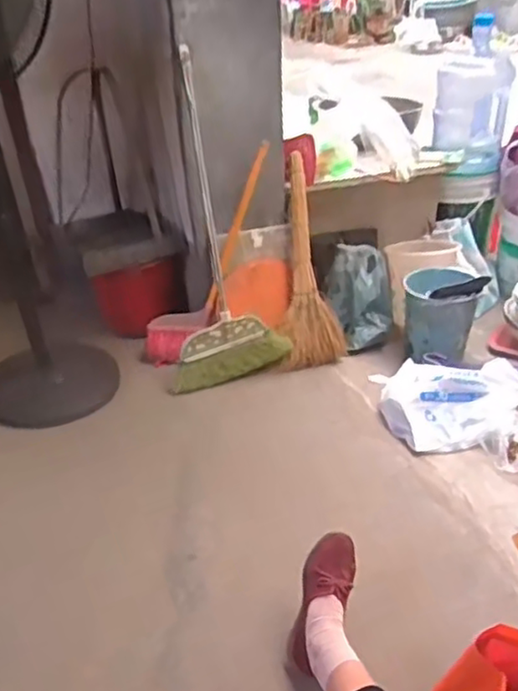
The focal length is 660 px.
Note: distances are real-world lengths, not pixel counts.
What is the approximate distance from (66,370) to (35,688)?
0.97 m

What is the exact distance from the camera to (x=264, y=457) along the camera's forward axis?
151.3 centimetres

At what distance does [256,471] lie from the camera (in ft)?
4.83

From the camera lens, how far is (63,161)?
6.371 ft

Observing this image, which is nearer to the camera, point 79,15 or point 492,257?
point 79,15

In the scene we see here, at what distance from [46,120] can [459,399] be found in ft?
4.30

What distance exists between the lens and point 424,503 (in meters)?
1.39

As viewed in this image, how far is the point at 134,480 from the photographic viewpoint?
4.967ft

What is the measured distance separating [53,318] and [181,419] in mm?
463

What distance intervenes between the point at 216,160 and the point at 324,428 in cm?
76.7

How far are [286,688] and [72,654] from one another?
0.41m

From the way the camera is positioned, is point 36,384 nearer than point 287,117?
Yes

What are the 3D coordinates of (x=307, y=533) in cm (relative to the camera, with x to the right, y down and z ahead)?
(10.2, 39.3, 131.6)

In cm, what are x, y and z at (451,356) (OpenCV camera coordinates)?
(55.2, 4.3, 190.2)

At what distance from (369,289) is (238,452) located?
2.342 feet

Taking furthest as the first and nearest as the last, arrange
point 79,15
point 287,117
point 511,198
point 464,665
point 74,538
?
point 287,117 → point 511,198 → point 79,15 → point 74,538 → point 464,665

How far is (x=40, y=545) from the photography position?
53.37 inches

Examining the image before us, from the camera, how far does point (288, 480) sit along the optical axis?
1446 millimetres

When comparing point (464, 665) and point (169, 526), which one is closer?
point (464, 665)

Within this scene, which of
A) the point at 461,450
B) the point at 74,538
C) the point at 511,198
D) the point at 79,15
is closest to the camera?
the point at 74,538

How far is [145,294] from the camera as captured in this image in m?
2.00

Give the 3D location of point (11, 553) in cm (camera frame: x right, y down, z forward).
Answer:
(-52.5, 44.1, 133.5)

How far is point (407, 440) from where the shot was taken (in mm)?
1583
